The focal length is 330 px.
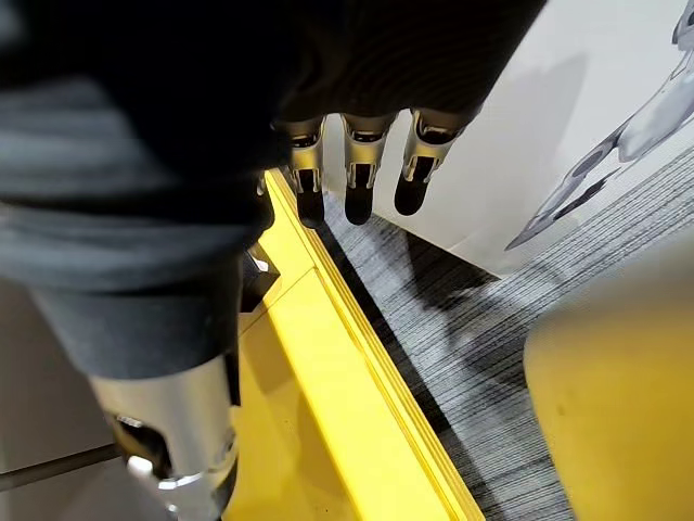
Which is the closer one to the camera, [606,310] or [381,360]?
[606,310]

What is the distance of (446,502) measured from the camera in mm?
386

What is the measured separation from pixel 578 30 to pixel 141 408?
8.37 inches

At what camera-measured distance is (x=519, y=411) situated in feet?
1.655

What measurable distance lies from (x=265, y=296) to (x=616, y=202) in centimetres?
54.2

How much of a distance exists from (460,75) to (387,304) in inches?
22.85

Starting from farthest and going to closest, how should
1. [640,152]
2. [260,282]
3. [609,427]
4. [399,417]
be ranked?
[260,282] > [399,417] > [640,152] > [609,427]

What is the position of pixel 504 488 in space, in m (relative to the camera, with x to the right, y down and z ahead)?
(0.266, 0.342, 0.512)

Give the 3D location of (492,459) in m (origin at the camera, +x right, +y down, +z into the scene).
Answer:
(0.251, 0.301, 0.523)

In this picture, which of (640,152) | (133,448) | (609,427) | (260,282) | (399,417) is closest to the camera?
(133,448)

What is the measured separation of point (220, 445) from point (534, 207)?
336 mm

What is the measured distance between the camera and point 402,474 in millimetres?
402

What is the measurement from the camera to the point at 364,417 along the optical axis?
43.0 cm

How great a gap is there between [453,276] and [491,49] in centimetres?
53.3

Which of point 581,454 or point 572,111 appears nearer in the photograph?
point 581,454

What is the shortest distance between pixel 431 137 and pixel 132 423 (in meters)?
0.119

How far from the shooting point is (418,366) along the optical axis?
59.8 cm

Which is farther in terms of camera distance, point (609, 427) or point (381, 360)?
point (381, 360)

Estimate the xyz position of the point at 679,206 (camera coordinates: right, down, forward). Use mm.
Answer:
(451, -89, 415)

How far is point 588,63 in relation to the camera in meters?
0.163

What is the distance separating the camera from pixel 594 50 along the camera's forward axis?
156mm

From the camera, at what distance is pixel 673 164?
0.414 meters

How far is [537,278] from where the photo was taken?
499mm
